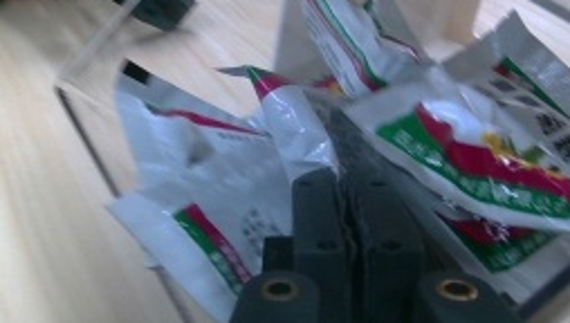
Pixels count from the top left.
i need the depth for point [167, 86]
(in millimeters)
167 millimeters.
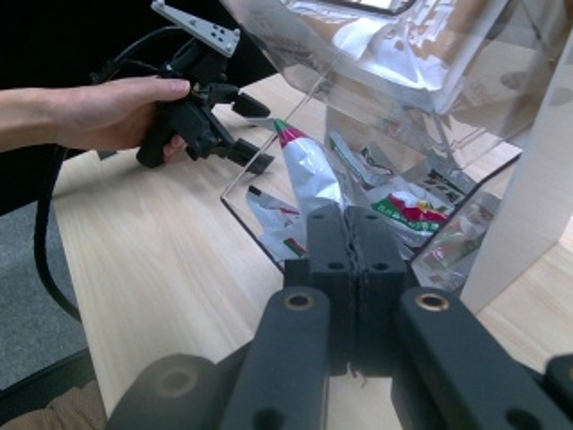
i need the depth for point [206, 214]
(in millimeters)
367 millimeters.
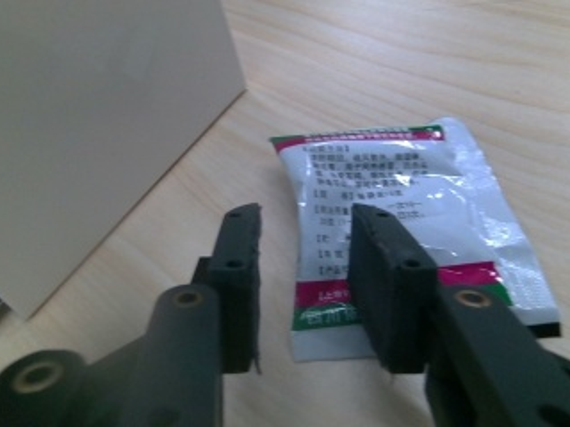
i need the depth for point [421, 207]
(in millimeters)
119 millimeters.
